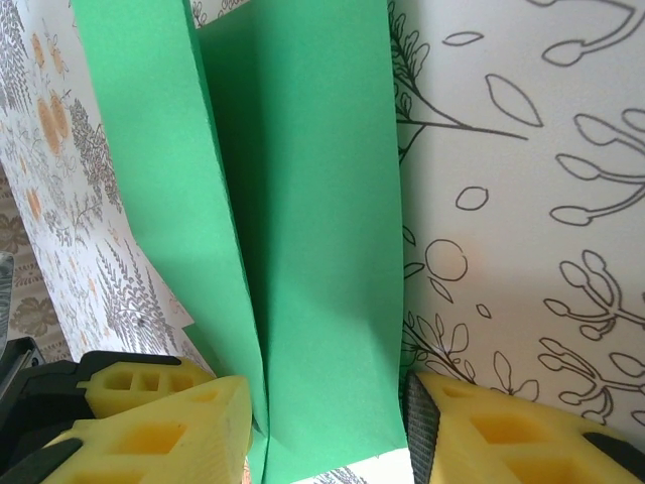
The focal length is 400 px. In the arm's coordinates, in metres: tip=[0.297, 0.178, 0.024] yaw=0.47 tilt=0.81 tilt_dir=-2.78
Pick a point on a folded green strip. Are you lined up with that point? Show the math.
Folded green strip: pixel (323, 252)
Going straight down, the gripper lands at: (357, 372)
Gap right in the image ≈ -0.009 m
Gap up in the image ≈ 0.031 m
Image right, in the arm's axes = (cos(yaw), sin(yaw)) = (cos(0.47), sin(0.47)) = (0.892, 0.453)
Image up, in the arm's axes = (-sin(yaw), cos(yaw)) = (-0.453, 0.892)
Move = gap right * image right + gap up * image up = -0.009 * (0.892, 0.453) + 0.031 * (-0.453, 0.892) = (-0.022, 0.024) m
Goal = tip + move = (0.297, 0.178) + (-0.022, 0.024) = (0.275, 0.202) m
Distance to move = sqrt((-0.022)^2 + 0.024^2) = 0.033 m
Lined up (within 0.02 m)? 0.033 >= 0.02, so no
